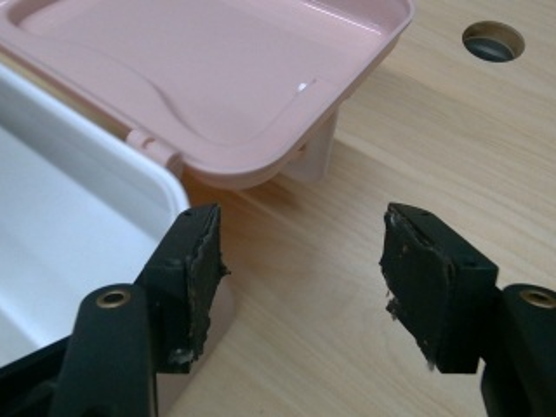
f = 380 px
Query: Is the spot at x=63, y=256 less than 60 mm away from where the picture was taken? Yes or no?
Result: no
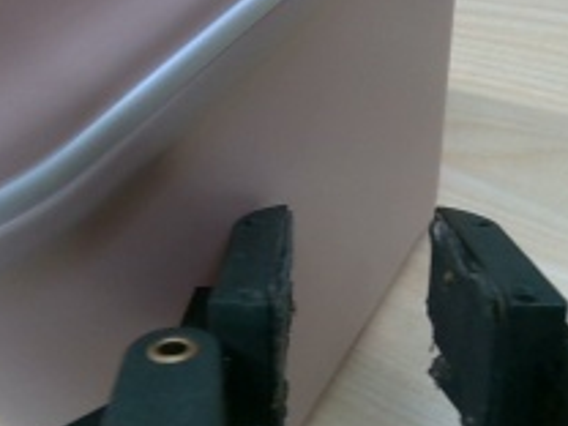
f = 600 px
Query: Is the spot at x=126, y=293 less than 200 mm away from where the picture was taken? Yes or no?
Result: yes
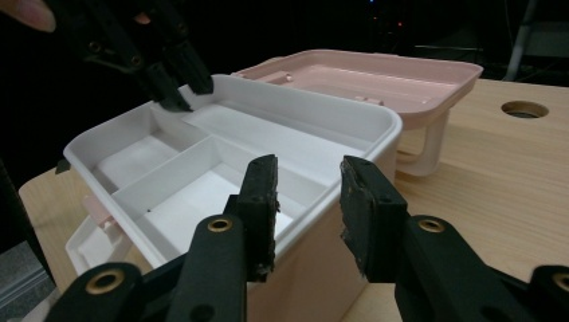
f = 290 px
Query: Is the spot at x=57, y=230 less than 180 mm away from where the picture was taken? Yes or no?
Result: no
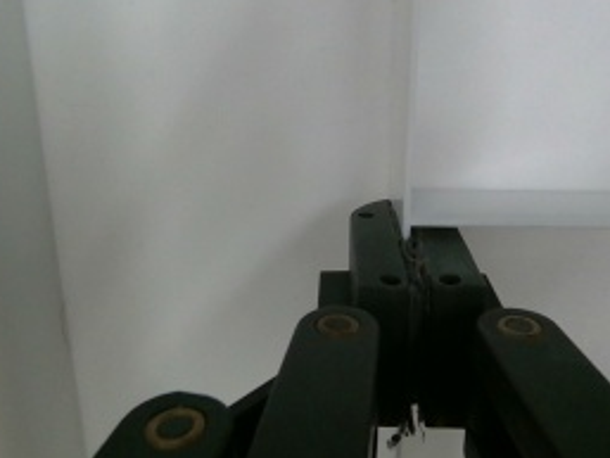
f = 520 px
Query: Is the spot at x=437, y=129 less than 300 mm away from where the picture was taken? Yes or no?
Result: yes
